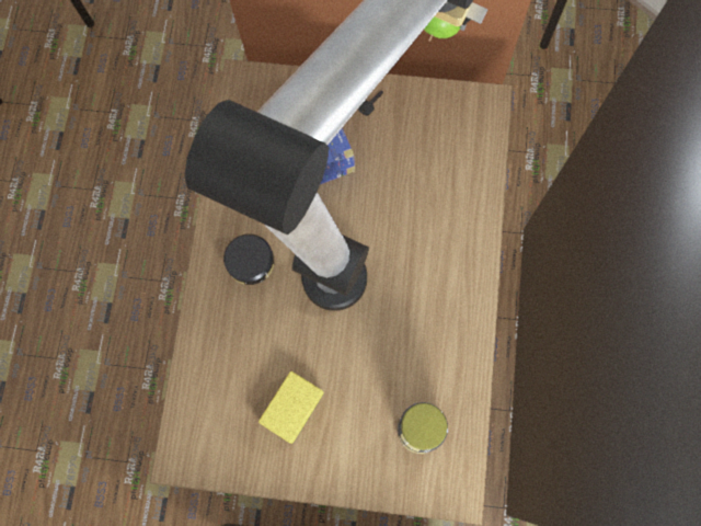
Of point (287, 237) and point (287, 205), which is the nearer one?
point (287, 205)

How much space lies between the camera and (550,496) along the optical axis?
155.3cm

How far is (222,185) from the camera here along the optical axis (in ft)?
2.066

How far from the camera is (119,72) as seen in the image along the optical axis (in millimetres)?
2408

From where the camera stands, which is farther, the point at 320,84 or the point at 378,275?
the point at 378,275

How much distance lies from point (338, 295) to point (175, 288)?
1.052m

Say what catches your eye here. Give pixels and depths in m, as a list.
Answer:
- sponge (291,407): 1.246 m
- jar (422,427): 1.144 m
- can (249,259): 1.310 m

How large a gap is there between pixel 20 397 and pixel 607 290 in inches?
64.62

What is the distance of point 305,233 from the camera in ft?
2.691

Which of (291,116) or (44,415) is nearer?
(291,116)

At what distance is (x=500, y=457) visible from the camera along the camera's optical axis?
6.797 ft

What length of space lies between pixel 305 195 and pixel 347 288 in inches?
20.83

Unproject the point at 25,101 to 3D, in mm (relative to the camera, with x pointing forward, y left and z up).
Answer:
(2391, 1015, 505)

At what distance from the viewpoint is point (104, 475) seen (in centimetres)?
208.9

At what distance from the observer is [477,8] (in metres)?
1.048

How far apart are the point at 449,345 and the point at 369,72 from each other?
2.199 feet

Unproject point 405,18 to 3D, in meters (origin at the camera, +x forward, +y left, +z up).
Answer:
(0.773, -0.056, 0.247)

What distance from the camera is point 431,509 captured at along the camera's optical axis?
122.9cm
